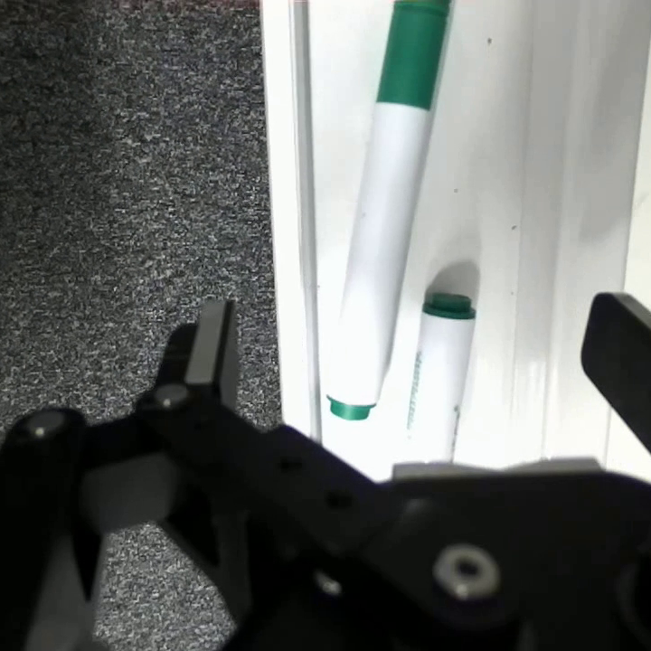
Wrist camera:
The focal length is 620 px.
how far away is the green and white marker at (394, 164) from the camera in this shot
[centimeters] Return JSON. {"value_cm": 18.1}
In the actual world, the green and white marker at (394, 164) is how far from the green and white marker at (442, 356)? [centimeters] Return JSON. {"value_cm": 6.4}
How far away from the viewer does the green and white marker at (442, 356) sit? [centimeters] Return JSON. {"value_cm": 20.2}
